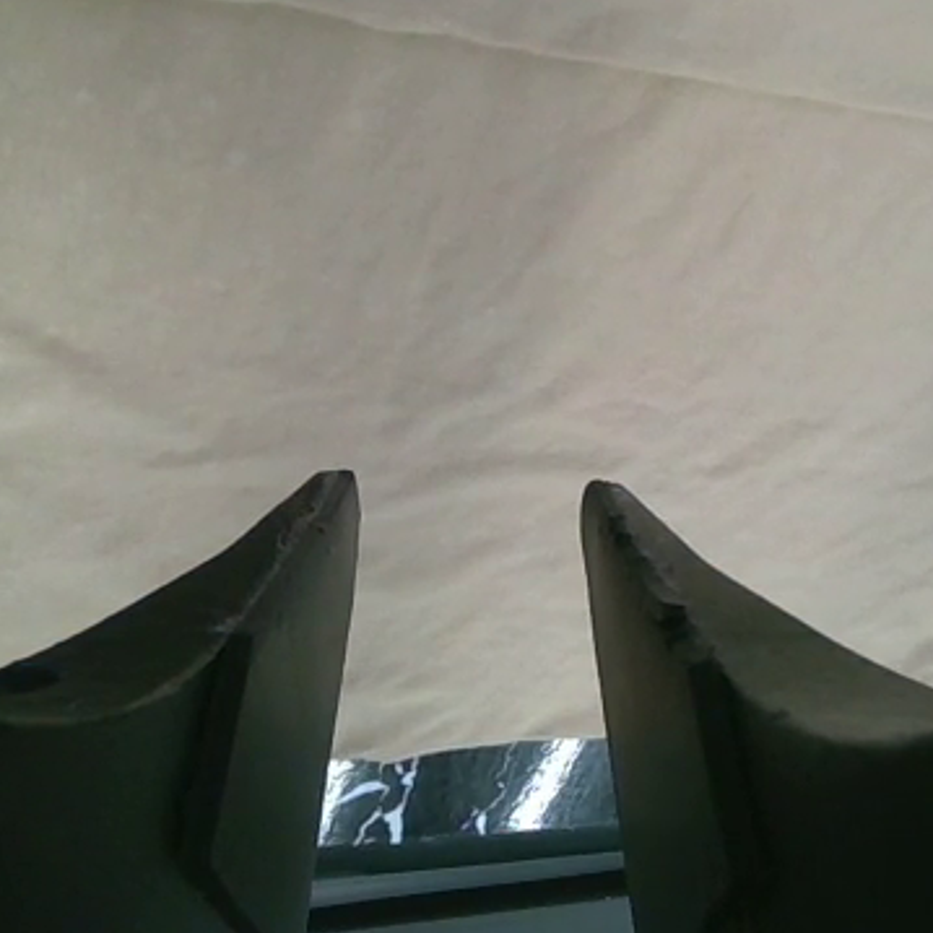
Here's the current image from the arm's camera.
If the jaws kept going straight ahead, would they pass within 0.014 m of the cloth near (x=349, y=123)? Answer: no
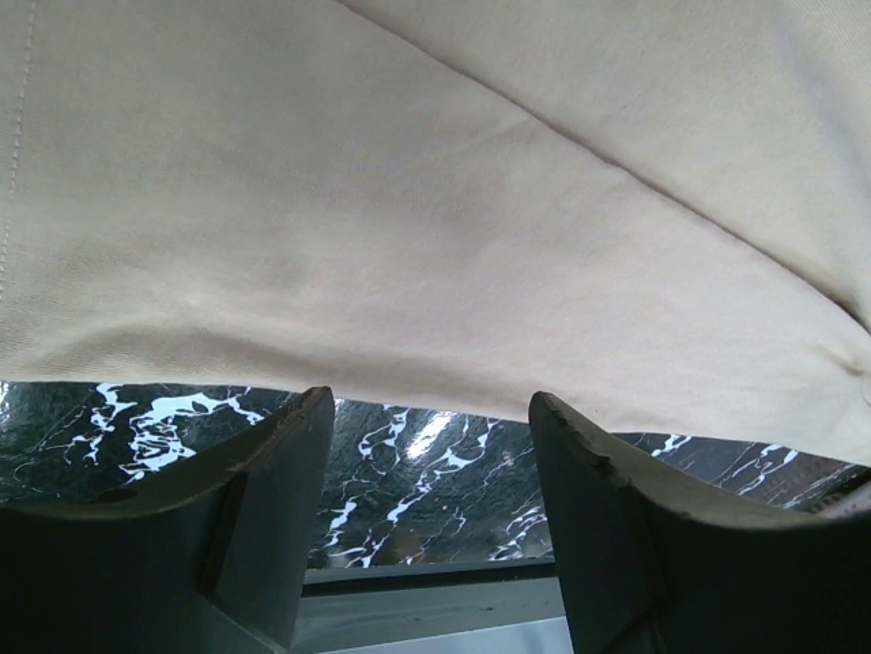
If the jaws kept going straight ahead, would they pass within 0.05 m of the tan cloth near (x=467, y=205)? Answer: yes
